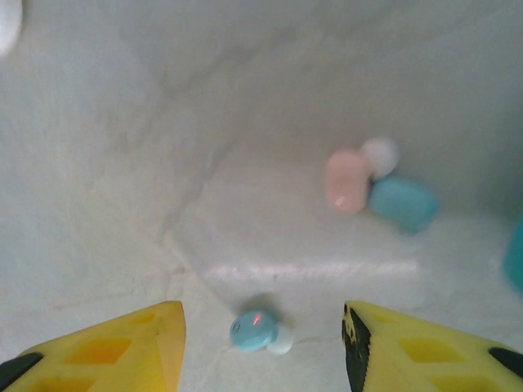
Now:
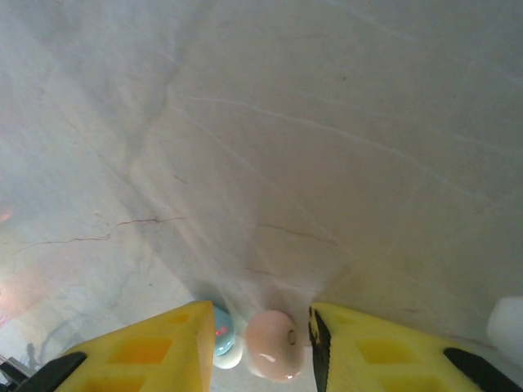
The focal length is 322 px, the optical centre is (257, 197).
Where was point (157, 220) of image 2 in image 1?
[183, 271]
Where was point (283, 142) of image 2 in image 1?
[278, 213]
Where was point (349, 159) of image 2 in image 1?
[315, 220]
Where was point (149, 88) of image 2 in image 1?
[189, 185]
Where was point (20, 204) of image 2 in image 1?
[33, 276]
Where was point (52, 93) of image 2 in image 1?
[102, 187]
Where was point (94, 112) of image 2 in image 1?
[139, 199]
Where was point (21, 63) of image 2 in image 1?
[77, 168]
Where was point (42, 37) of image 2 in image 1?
[103, 153]
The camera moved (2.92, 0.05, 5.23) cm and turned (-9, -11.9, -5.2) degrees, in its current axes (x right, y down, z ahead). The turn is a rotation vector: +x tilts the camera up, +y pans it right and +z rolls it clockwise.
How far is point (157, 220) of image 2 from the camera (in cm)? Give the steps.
In image 1: (183, 271)
Lens distortion: small
Without the rotation = (183, 271) rotated by (9, 11.9, 5.2) degrees = (248, 214)
Shift in x = 248 - 157 = 91 px
Pixels from centre = 248 - 257 = -9 px
Depth = (focal length * move right - pixels from centre * move ahead) / shift = (322 * 2.92 - (-9) * 5.23) / 91 = (940.24 - (-47.07)) / 91 = 987.31 / 91 = 10.8 cm
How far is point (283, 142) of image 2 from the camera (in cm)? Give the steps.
In image 1: (278, 213)
Lens distortion: small
Without the rotation = (278, 213) rotated by (9, 11.9, 5.2) degrees = (348, 167)
Shift in x = 348 - 283 = 65 px
Pixels from centre = 348 - 257 = 91 px
Depth = (focal length * move right - pixels from centre * move ahead) / shift = (322 * 2.92 - 91 * 5.23) / 65 = (940.24 - 475.93) / 65 = 464.31 / 65 = 7.1 cm
